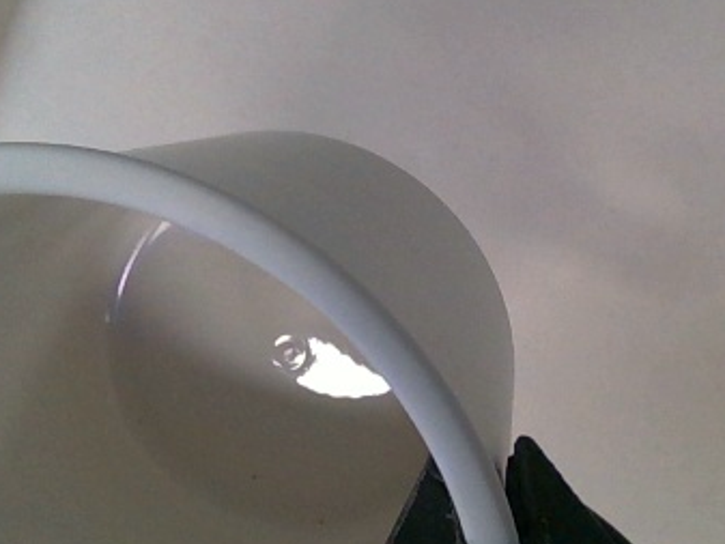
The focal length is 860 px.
Prompt: Which of the surface at x=54, y=542 and the surface at x=360, y=299 is the camera farther from?
Response: the surface at x=54, y=542

Prompt: Is the mug at x=54, y=502 at less than 7.7 cm from the camera? Answer yes or no.
Response: no

Prompt: In terms of depth, which comes first from the camera: the surface at x=233, y=474 or the surface at x=470, y=504?
Response: the surface at x=470, y=504

Prompt: The surface at x=401, y=56 vs the surface at x=183, y=222, which is nearer the lens?
Response: the surface at x=183, y=222

Prompt: how far between the mug at x=54, y=502 and the surface at x=360, y=299
Measure in cm.
Response: 9.6 cm

Prompt: Compute the depth of the surface at x=594, y=422 in camera coordinates. Measure in cm.
Response: 23.0 cm

